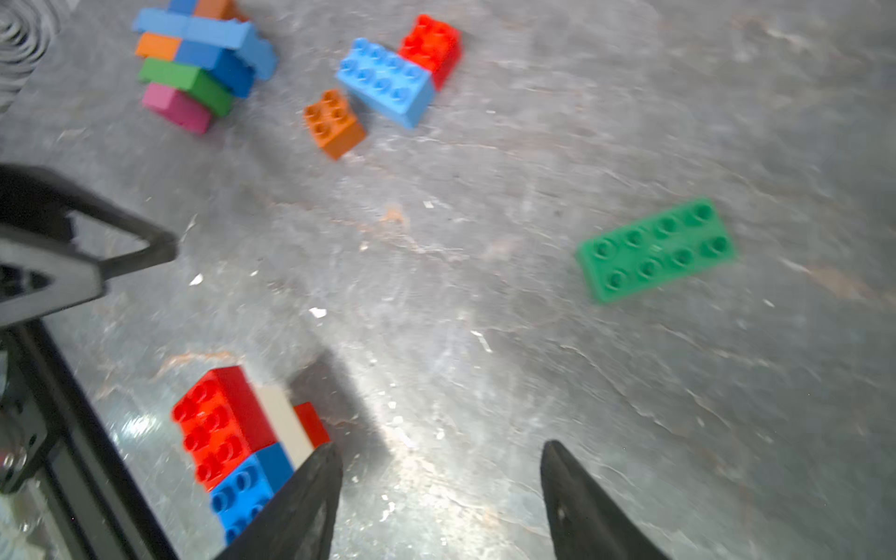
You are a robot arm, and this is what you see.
Guess how far the flat green eight-stud lego brick near (654, 250) is from the lens.
Options: 16 cm | 8 cm | 31 cm | 61 cm
16 cm
How far should you strafe to line up with the flat green eight-stud lego brick near (654, 250)?
Options: 11 cm left | 11 cm right
11 cm right
Going by the picture from the wrist, should the gripper shift up or shift down to point at the flat green eight-stud lego brick near (654, 250)?
Options: up | down
up
